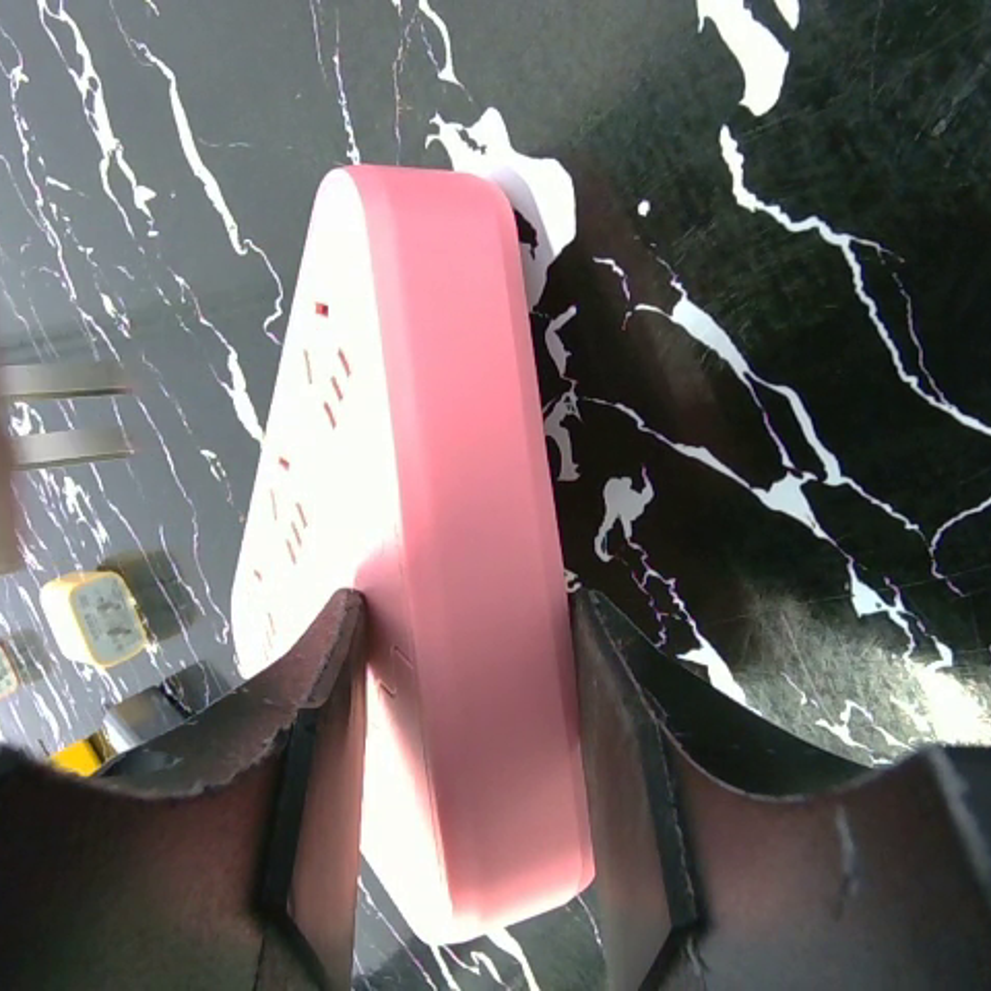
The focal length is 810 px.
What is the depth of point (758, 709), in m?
0.155
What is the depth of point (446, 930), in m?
0.130
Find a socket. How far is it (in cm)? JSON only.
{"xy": [405, 494], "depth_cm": 12.7}
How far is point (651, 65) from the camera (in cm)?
12.6
